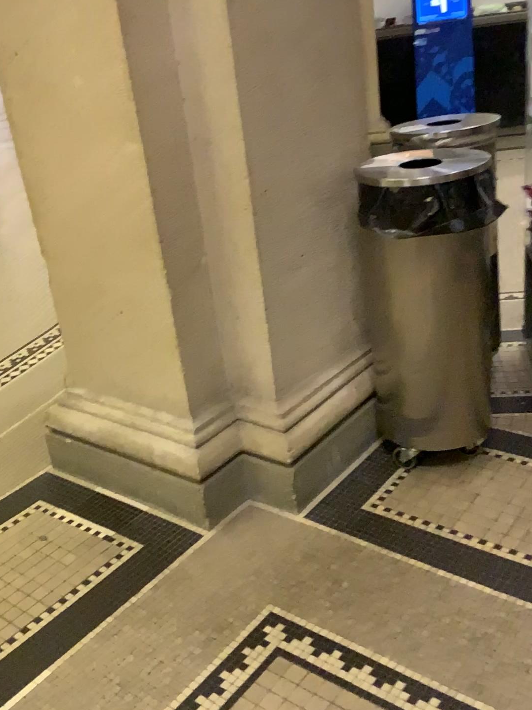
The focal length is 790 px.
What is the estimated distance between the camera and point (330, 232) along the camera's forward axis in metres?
2.38

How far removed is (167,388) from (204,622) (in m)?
0.65

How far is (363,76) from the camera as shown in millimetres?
2387

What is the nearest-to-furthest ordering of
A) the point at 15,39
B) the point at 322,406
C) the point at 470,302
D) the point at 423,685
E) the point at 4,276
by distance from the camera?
the point at 423,685, the point at 15,39, the point at 470,302, the point at 322,406, the point at 4,276

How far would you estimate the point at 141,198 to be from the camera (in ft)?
6.64

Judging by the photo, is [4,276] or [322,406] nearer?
[322,406]

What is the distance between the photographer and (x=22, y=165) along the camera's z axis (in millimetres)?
2276

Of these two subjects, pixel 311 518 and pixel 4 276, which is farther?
pixel 4 276

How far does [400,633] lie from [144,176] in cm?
127

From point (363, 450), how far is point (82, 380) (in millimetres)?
931

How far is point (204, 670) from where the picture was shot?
180cm

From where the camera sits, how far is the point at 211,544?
2228 mm

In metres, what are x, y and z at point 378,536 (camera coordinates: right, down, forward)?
(0.31, 0.50, 2.18)

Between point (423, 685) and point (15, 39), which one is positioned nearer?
point (423, 685)

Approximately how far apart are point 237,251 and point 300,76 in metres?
0.52

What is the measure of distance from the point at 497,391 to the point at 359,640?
49.8 inches

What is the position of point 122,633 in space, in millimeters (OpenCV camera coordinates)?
(-349, 675, 1934)

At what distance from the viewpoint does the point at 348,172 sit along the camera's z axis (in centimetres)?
240

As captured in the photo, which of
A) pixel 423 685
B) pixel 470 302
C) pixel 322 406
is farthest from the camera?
pixel 322 406

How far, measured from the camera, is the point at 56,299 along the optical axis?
243 cm

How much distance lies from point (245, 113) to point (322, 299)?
2.15 ft

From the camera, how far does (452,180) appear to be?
204 centimetres

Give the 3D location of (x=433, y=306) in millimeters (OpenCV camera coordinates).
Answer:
(465, -134, 2176)
